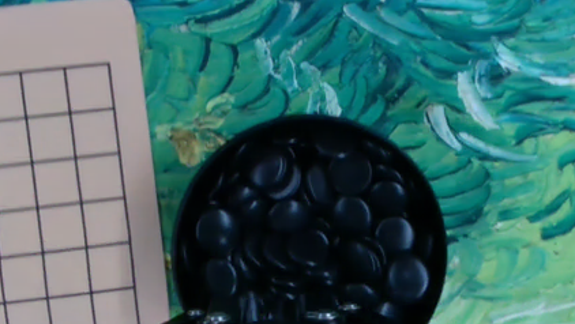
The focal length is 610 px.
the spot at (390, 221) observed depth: 30.0cm
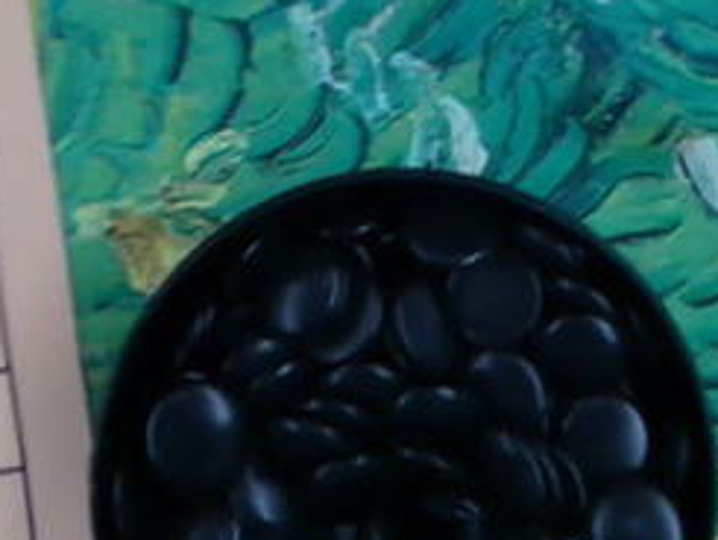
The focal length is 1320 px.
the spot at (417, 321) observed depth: 28.6cm
